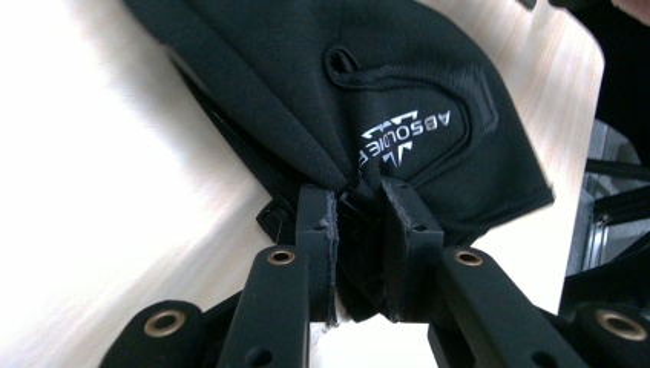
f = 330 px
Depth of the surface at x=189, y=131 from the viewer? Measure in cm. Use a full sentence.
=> The surface at x=189, y=131 is at a depth of 12 centimetres.
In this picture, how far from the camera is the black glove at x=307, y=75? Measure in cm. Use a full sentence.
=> In this image, the depth of the black glove at x=307, y=75 is roughly 10 centimetres.
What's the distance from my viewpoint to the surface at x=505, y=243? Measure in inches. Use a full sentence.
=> The surface at x=505, y=243 lies at roughly 6 inches from the camera.
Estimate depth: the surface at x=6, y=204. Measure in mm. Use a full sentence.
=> Relative to the camera, the surface at x=6, y=204 sits at a depth of 91 millimetres.
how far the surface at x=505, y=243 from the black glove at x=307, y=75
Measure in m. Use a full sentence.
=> The estimated distance from the black glove at x=307, y=75 to the surface at x=505, y=243 is 0.12 metres.
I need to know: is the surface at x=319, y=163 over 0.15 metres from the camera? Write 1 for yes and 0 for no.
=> 0
